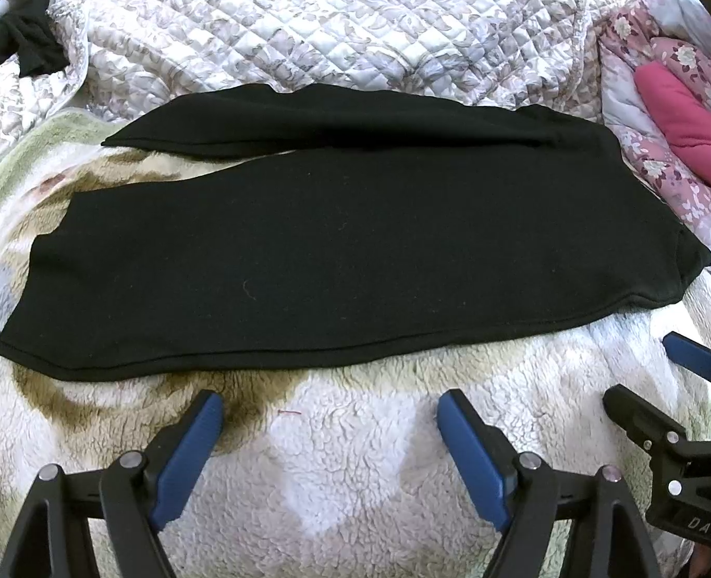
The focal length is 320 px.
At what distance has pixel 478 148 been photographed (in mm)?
246

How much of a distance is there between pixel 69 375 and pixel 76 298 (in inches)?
1.87

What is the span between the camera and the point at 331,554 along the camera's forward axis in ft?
0.251

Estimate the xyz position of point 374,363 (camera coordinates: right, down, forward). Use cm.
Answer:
(0.8, 3.0, 12.6)

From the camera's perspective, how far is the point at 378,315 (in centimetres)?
13.6

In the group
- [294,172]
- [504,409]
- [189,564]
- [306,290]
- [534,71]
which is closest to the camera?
[189,564]

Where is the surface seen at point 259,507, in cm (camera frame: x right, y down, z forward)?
(-3.1, 7.2, 8.5)

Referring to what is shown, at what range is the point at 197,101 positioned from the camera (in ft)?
0.774

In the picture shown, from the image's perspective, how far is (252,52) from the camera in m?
0.317

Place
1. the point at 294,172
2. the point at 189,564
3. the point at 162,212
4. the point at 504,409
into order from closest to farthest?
the point at 189,564 < the point at 504,409 < the point at 162,212 < the point at 294,172

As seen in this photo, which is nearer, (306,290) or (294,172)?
(306,290)

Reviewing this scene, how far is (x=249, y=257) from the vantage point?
0.510 ft

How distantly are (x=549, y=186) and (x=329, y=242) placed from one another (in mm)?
185

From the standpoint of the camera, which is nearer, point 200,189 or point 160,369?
point 160,369

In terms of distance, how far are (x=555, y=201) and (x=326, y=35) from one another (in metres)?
0.340

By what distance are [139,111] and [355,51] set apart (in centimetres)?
31.5

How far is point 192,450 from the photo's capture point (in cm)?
7.6

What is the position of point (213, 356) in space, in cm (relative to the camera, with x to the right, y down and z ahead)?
(-5.7, 2.7, 11.9)

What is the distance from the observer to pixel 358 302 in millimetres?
140

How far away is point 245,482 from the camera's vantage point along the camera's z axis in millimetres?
90

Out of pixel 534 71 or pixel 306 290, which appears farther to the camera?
pixel 534 71

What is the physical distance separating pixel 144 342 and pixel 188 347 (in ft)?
0.080

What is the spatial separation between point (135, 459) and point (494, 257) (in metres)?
0.176
